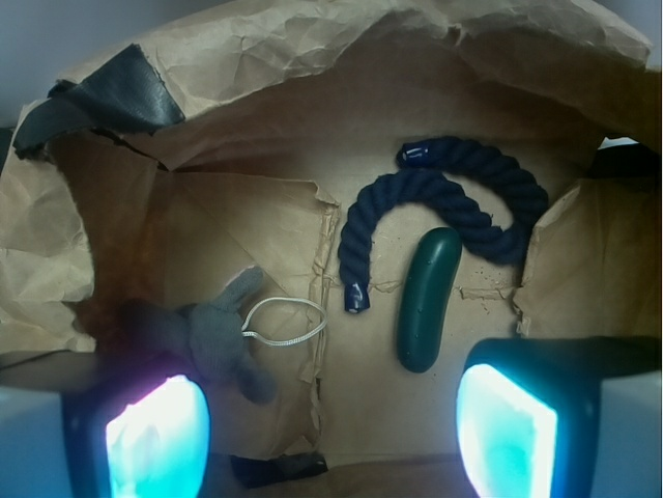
From where this photo was taken, how far away is pixel 556,289? Use a full sentence. The distance between the camera and pixel 556,289 comes out to 17.5cm.
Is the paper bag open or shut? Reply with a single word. Open
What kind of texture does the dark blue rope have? Thick, twisted strands
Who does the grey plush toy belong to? I can't tell from the photo who owns the plush toy.
How far into the scene is the plastic pickle seen at 429,298, counting from the camera? Use a full sentence. Relative to the camera, the plastic pickle seen at 429,298 sits at a depth of 16.1cm.
What distance is pixel 479,163 from the camera at? Use a full sentence. The distance from the camera to pixel 479,163 is 16.9cm.
Quick one: depth of the grey plush toy seen at 212,332? Use a full sentence. The picture puts the grey plush toy seen at 212,332 at a depth of 15.2cm.
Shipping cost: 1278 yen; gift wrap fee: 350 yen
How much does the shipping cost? The shipping costs 1278 yen.
